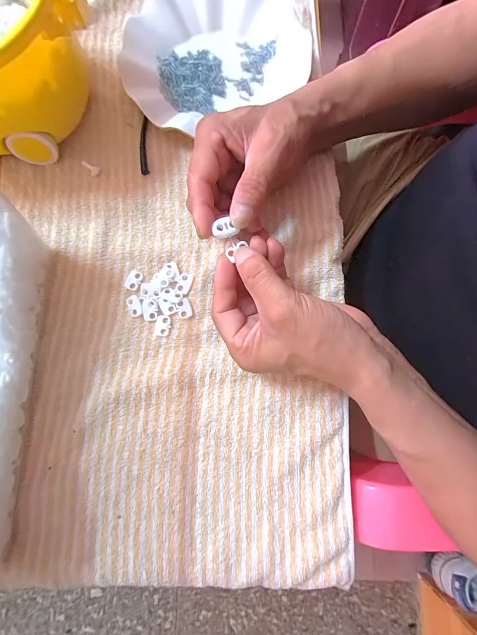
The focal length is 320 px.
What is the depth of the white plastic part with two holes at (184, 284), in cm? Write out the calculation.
Endpoints: (190, 274), (183, 295)
Physical size ≈ 2.0 cm
Apparent size = √((190 − 183)² + (295 − 274)²) = 22 px
Distance from the camera = focal length × physical size ÷ apparent size = 320 × 2.0 ÷ 22 = 29.1 cm
